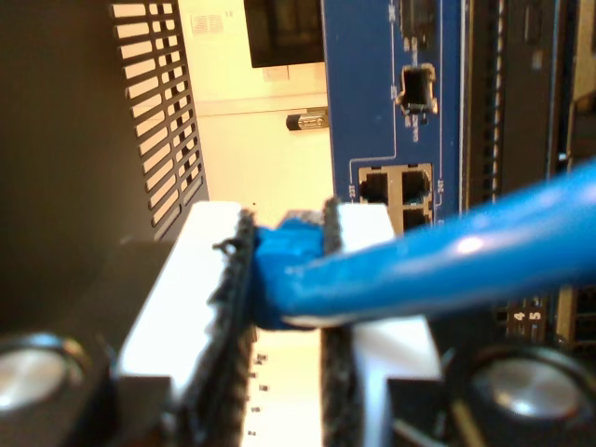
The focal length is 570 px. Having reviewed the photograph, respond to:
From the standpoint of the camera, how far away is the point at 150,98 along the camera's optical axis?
0.466 metres

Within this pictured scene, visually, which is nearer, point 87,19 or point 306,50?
point 87,19

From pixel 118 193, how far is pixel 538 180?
288 millimetres

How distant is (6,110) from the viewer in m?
0.275

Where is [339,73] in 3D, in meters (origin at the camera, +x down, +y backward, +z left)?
(-0.050, -0.193, -0.012)

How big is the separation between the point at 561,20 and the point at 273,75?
2.250 m

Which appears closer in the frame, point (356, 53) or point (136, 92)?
point (356, 53)

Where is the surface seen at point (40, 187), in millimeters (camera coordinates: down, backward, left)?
(-18, -300, 139)

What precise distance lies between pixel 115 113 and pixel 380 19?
0.847 ft

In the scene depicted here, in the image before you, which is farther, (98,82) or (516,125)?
(98,82)

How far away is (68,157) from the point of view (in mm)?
329

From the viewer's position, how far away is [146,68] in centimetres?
46.3

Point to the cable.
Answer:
[447, 256]

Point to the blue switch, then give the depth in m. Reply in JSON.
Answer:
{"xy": [391, 84], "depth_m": 0.193}

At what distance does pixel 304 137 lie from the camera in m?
2.296

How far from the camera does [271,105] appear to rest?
7.798 ft

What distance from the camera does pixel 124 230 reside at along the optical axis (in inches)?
15.64

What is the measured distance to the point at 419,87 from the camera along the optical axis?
0.632 ft
